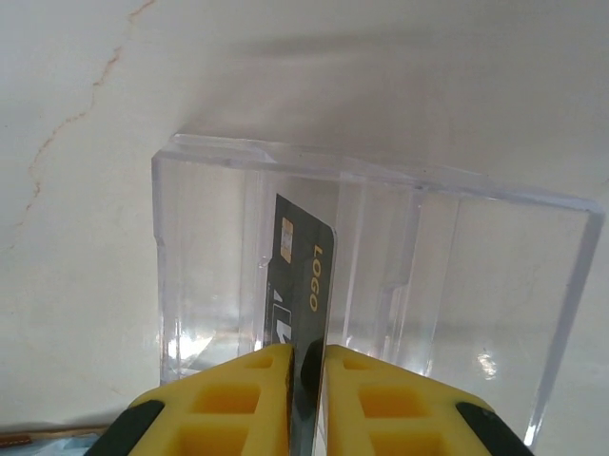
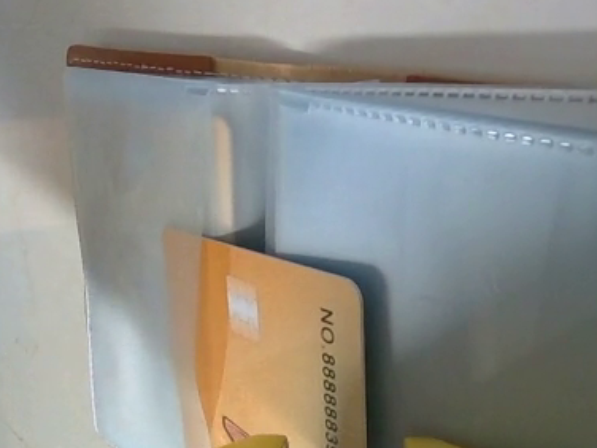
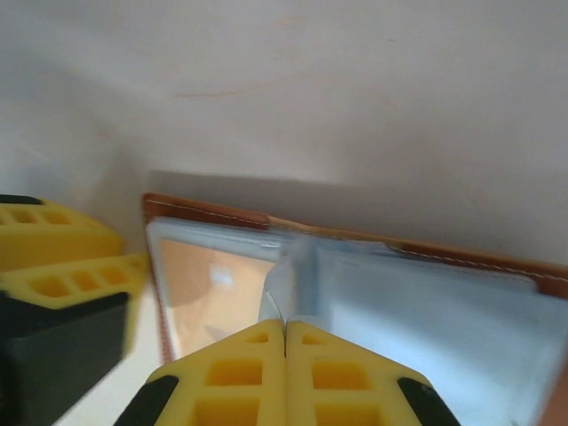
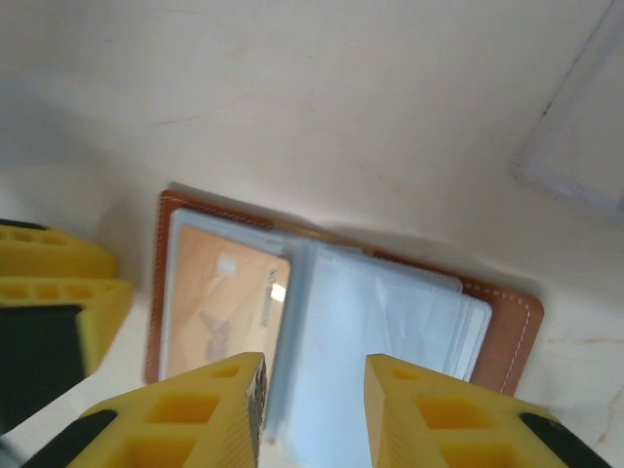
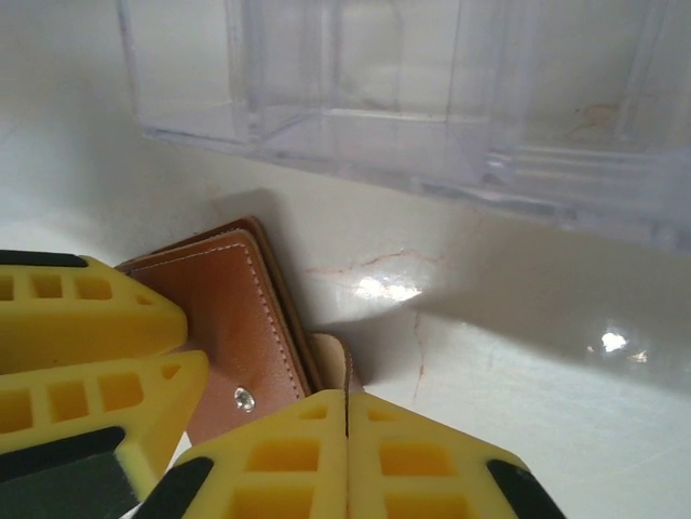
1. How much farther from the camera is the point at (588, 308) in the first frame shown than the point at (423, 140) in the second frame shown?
58 mm
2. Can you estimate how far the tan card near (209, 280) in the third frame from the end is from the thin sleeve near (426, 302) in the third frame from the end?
81 mm
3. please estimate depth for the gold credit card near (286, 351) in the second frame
102 mm
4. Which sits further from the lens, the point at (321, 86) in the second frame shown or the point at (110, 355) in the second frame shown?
the point at (110, 355) in the second frame shown
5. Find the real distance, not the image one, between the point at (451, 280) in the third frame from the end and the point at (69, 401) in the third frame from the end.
135 mm
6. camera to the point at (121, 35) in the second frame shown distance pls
146 mm
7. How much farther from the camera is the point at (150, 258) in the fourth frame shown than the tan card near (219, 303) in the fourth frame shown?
26 mm
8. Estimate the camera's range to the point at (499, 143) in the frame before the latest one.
125 mm
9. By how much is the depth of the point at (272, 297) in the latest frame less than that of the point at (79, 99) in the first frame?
22 mm
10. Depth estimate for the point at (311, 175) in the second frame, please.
94 mm
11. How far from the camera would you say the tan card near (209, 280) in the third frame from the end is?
139 mm
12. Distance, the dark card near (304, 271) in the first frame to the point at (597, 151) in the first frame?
109 mm
